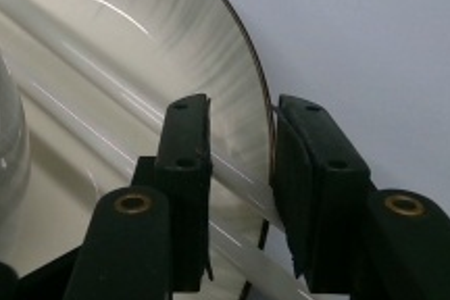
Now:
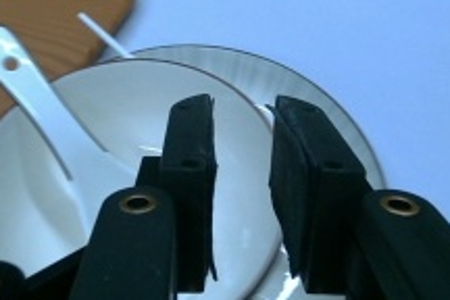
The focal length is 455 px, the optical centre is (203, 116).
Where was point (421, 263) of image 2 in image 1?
on the gripper
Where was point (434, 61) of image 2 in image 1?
out of view
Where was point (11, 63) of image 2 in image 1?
out of view
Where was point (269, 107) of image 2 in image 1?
[163, 24]
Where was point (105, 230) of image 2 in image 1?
on the gripper
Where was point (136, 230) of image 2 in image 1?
on the gripper
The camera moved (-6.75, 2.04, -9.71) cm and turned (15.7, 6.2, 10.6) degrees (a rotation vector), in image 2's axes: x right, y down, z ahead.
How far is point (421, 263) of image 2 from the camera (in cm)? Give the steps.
Same point in image 1: it moves with the camera, so can't triangulate
Depth ≈ 5.8 cm
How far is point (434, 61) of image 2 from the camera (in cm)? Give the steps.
Same point in image 1: out of view, so can't triangulate
Depth ≈ 29.3 cm
